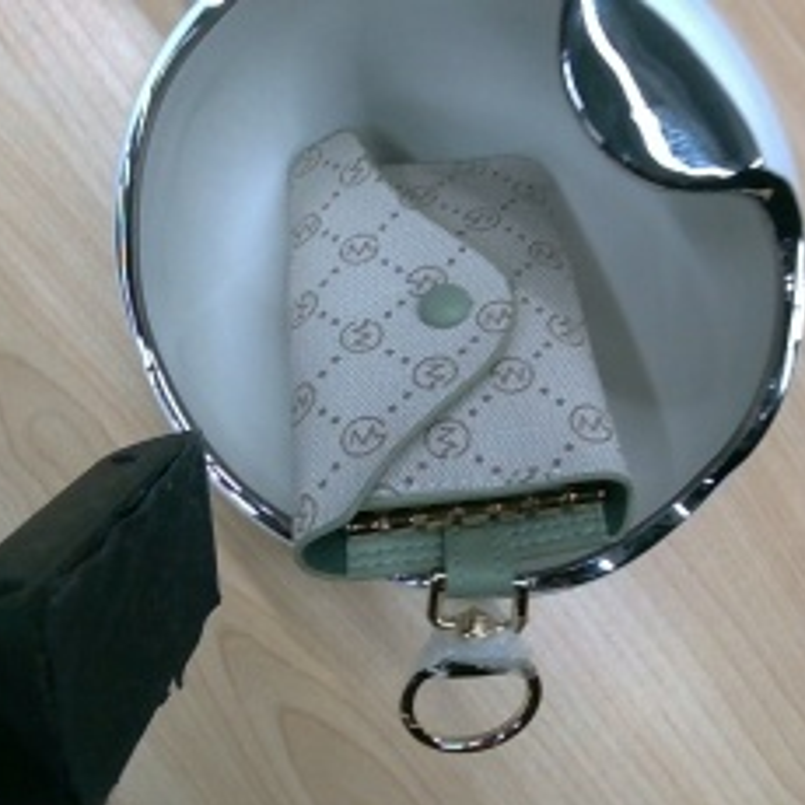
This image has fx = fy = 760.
* **object width the grey monogrammed key pouch:** 0.059 m
* **the grey monogrammed key pouch camera range:** 0.135 m
